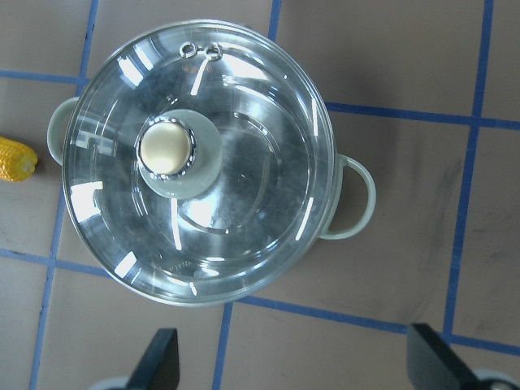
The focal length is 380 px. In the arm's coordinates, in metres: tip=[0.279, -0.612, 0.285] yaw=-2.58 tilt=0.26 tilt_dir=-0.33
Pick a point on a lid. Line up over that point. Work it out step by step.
Lid: pixel (199, 156)
Going straight down, the gripper lands at: (313, 271)
Error right in the image ≈ -0.071 m
Error up in the image ≈ 0.098 m
Image right, in the arm's axes = (cos(yaw), sin(yaw)) = (cos(-2.58), sin(-2.58)) = (-0.846, -0.533)
Image up, in the arm's axes = (-sin(yaw), cos(yaw)) = (0.533, -0.846)
Move = error right * image right + error up * image up = -0.071 * (-0.846, -0.533) + 0.098 * (0.533, -0.846) = (0.112, -0.045) m
New position = tip + move = (0.279, -0.612) + (0.112, -0.045) = (0.391, -0.657) m
Length of the move = sqrt(0.112^2 + (-0.045)^2) = 0.121 m
Already lined up (within 0.02 m)? 0.121 >= 0.02, so no
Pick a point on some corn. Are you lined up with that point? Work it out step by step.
Corn: pixel (19, 158)
Going straight down, the gripper lands at: (313, 271)
Error right in the image ≈ -0.354 m
Error up in the image ≈ 0.139 m
Image right, in the arm's axes = (cos(yaw), sin(yaw)) = (cos(-2.58), sin(-2.58)) = (-0.846, -0.533)
Image up, in the arm's axes = (-sin(yaw), cos(yaw)) = (0.533, -0.846)
Move = error right * image right + error up * image up = -0.354 * (-0.846, -0.533) + 0.139 * (0.533, -0.846) = (0.374, 0.071) m
New position = tip + move = (0.279, -0.612) + (0.374, 0.071) = (0.653, -0.541) m
Length of the move = sqrt(0.374^2 + 0.071^2) = 0.381 m
Lined up (within 0.02 m)? 0.381 >= 0.02, so no
